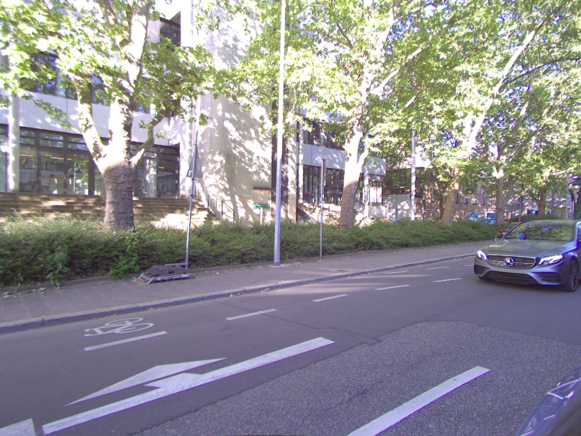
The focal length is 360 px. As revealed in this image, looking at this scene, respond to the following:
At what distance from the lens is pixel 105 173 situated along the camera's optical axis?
8180 mm

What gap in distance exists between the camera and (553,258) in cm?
786

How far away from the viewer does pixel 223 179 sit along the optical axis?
18936 mm

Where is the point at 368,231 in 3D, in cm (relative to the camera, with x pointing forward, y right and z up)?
(1421, 301, -51)

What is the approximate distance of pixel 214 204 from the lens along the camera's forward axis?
18.8 meters

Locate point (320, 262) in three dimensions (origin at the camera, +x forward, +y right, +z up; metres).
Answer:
(11.12, 0.89, -1.31)

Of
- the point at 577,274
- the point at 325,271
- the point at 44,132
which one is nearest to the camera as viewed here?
the point at 577,274

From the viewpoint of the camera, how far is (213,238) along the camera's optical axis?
1051 centimetres

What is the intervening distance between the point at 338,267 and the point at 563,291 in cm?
503

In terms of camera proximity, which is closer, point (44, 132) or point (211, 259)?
point (211, 259)

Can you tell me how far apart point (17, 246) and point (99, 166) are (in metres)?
2.52

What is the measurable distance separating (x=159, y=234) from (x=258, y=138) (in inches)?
467

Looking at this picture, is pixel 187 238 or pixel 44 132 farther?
pixel 44 132

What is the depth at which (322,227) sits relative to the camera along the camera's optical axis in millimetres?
13739

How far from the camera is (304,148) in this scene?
29673 mm

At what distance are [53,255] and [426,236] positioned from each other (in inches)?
595

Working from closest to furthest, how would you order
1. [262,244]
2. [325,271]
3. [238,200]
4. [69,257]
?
[69,257] < [325,271] < [262,244] < [238,200]

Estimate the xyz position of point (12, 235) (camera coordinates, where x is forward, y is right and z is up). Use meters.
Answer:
(6.81, -5.49, -0.34)

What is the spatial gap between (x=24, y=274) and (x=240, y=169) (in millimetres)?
13682

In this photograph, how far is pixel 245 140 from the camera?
1972cm

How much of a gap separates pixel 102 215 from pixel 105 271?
6.46 ft

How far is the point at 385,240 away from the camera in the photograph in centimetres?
1497

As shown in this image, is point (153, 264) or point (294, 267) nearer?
point (153, 264)
